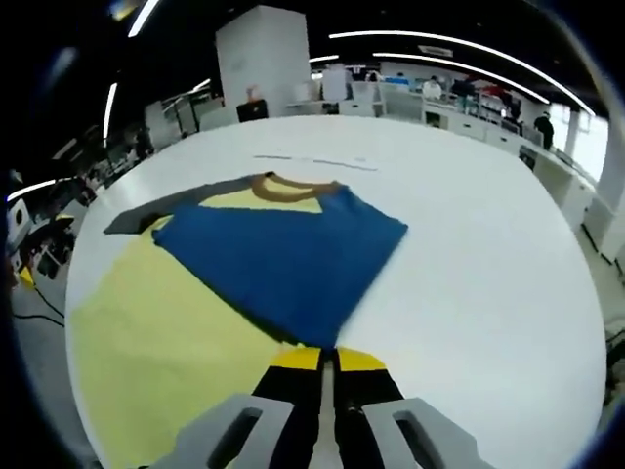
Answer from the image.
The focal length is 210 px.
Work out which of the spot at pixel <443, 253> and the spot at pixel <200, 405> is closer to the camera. The spot at pixel <200, 405>.
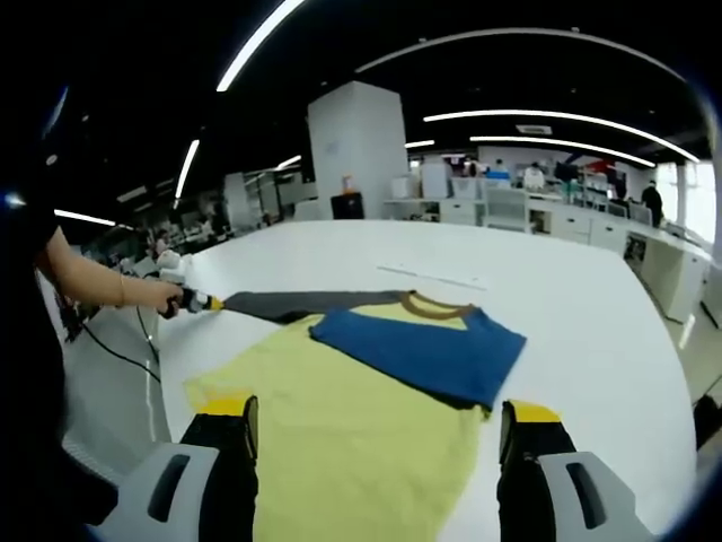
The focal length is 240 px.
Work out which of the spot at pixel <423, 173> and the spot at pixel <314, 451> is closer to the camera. The spot at pixel <314, 451>.
